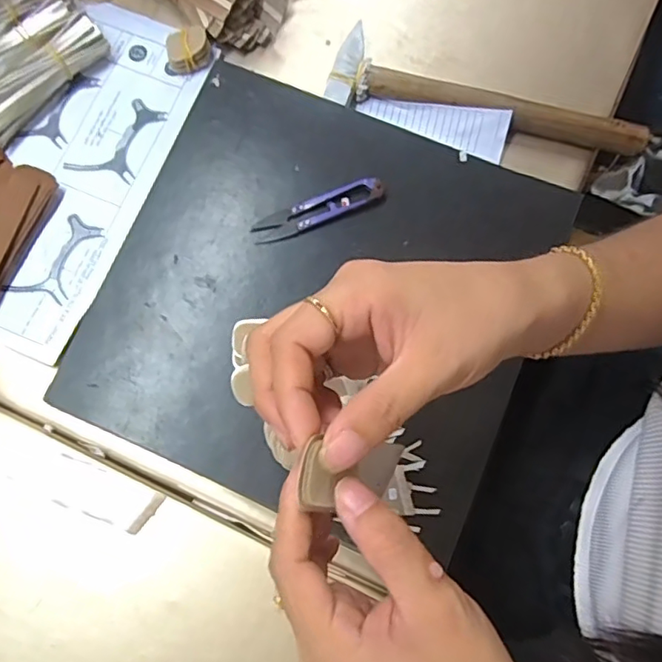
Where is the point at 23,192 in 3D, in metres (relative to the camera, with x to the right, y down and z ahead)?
(-0.239, -0.107, 0.422)

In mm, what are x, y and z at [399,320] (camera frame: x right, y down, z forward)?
(26, -4, 218)

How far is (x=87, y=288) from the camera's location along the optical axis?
1.384 feet

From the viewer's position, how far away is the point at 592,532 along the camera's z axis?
0.360 m

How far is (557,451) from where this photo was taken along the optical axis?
16.41 inches

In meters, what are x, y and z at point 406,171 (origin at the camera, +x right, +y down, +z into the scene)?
(0.056, -0.121, 0.439)

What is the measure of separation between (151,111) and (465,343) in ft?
1.211

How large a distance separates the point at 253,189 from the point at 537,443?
291mm

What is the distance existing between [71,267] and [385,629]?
14.20 inches

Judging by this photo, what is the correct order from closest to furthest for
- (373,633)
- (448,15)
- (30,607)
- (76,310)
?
(373,633) → (30,607) → (76,310) → (448,15)

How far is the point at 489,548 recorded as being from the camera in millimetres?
436

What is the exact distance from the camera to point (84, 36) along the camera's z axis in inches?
17.47

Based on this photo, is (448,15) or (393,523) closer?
(393,523)

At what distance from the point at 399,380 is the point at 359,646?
0.094 metres

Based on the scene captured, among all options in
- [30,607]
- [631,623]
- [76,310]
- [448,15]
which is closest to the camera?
[631,623]

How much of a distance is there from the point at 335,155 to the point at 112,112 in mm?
191

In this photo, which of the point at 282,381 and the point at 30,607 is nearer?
the point at 282,381

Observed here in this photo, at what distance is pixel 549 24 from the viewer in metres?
0.517

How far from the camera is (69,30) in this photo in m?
0.445

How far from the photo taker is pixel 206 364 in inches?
15.46

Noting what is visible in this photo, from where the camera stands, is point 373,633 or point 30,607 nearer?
point 373,633

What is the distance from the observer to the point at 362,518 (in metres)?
0.200

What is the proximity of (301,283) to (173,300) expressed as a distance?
95mm
